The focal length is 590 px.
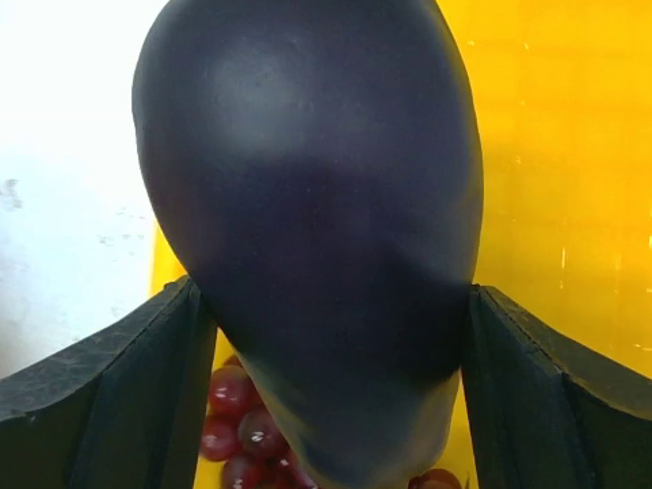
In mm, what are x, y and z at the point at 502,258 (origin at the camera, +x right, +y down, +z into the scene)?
(84, 6, 276)

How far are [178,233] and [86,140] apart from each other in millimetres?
210

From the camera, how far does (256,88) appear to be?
0.312ft

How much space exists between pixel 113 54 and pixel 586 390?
0.938ft

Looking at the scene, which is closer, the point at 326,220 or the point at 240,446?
the point at 326,220

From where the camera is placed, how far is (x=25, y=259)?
302mm

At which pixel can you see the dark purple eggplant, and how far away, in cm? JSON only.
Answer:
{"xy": [315, 193], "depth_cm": 10.1}

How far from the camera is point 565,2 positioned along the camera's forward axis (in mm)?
272

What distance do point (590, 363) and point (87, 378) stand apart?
7.4 centimetres

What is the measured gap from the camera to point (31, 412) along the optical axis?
67mm

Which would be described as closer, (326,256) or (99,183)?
(326,256)

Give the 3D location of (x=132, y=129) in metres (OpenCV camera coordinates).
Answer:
(-0.097, -0.058, 0.295)

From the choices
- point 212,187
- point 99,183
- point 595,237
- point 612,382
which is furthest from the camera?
point 99,183

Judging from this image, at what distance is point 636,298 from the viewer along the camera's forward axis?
0.884 ft

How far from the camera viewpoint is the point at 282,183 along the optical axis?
100 millimetres

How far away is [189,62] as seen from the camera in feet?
0.322

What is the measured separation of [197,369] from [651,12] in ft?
0.880

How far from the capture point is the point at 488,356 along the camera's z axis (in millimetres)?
117
